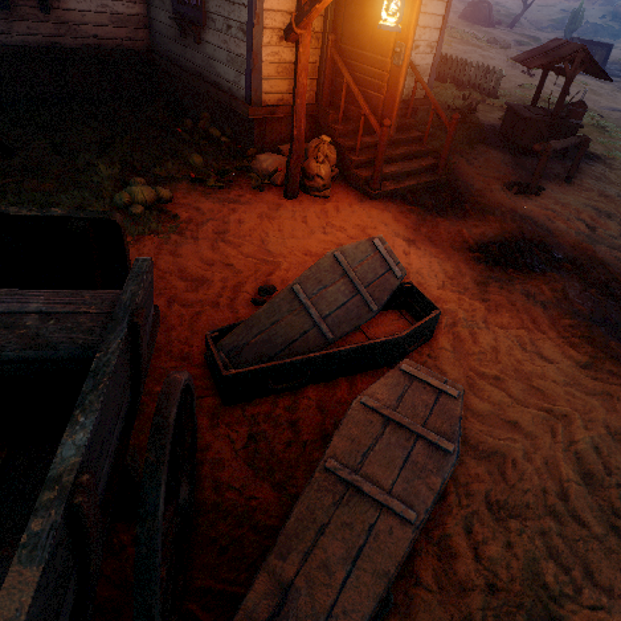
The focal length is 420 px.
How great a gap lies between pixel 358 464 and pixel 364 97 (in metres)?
5.31

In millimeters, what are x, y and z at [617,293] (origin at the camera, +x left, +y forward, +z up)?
(-3837, 4982, 219)

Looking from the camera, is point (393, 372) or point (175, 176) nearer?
point (393, 372)

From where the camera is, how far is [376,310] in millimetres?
3860

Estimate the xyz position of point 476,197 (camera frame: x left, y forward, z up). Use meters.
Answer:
(-2.79, 6.78, 1.91)

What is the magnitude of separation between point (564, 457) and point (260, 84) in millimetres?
5822

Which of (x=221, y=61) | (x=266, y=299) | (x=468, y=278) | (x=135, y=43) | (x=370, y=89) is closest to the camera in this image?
(x=266, y=299)

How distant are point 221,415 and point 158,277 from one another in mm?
1808

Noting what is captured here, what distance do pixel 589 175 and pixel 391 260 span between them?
24.3 feet

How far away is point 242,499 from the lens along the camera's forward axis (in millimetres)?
2742

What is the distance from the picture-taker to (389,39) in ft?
17.2

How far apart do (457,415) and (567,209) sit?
581 cm

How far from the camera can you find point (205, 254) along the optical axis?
15.5ft

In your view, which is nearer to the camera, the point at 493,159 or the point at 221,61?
the point at 221,61

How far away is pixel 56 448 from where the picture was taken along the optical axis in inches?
73.4

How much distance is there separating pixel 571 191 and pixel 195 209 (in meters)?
6.91

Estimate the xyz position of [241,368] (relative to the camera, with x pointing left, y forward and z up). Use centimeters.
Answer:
(47, 307, -39)

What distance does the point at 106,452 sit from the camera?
1384 millimetres

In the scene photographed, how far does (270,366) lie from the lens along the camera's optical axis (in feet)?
10.3

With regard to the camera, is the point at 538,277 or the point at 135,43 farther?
the point at 135,43

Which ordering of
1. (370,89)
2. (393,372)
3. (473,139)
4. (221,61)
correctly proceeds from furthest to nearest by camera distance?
1. (473,139)
2. (221,61)
3. (370,89)
4. (393,372)

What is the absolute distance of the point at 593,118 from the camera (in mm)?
13217

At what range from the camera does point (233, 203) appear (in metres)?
5.78
